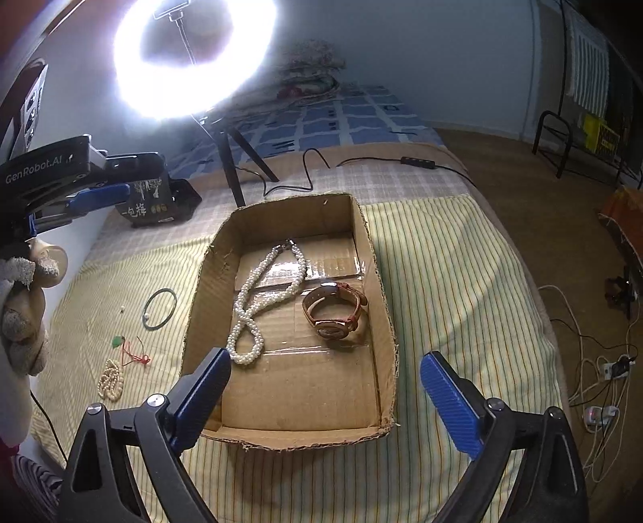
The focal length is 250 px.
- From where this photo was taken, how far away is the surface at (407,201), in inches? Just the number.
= 14.0
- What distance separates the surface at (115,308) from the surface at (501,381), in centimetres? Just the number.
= 57.6
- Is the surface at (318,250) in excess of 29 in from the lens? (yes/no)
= No
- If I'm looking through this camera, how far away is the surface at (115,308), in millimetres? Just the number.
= 327
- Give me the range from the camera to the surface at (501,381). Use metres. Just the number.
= 0.187
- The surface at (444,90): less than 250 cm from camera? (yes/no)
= Yes
